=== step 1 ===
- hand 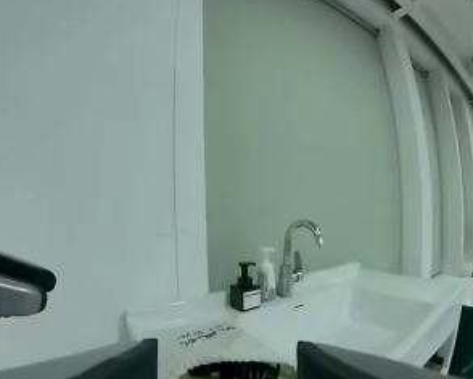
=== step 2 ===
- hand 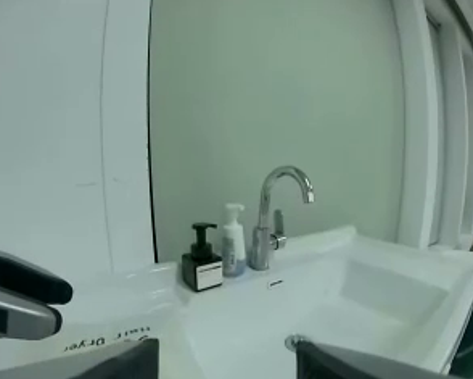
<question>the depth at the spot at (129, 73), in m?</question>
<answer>0.483 m</answer>
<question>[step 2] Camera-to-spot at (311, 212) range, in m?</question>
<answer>0.990 m</answer>
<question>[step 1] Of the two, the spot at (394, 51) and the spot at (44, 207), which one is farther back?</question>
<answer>the spot at (394, 51)</answer>
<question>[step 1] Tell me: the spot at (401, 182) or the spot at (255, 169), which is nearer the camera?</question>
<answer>the spot at (255, 169)</answer>
